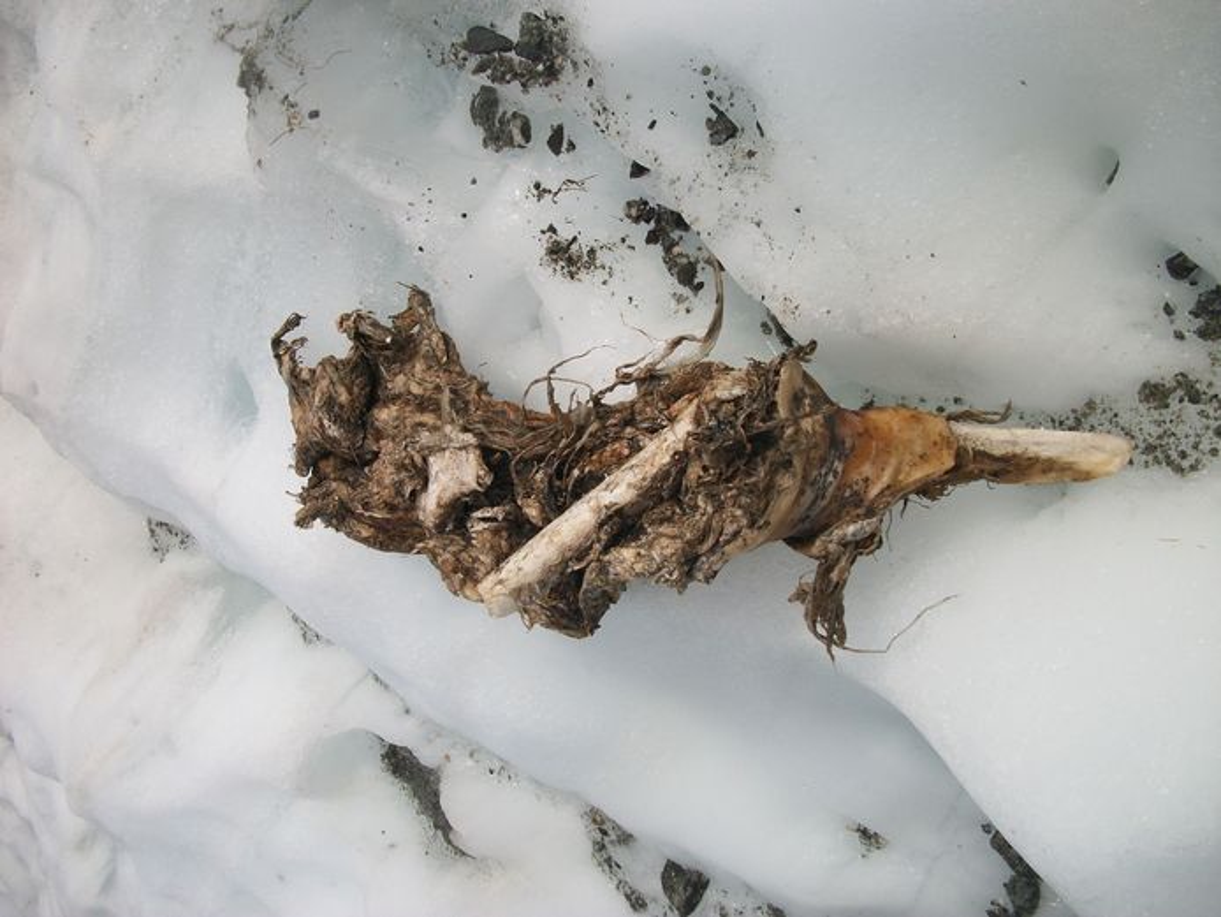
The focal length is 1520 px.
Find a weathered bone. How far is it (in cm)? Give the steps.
Location: (623, 469)
Edges: (299, 454), (1116, 469)
Apparent size = sqrt((1116 - 299)**2 + (469 - 454)**2) = 817 px
Actual size ~ 41.0 cm
Distance from the camera = focal length * actual size / apparent size = 1520 * 41.0 / 817 = 76.3 cm
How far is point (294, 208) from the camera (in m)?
0.89
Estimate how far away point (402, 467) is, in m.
0.79
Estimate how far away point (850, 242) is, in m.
0.79
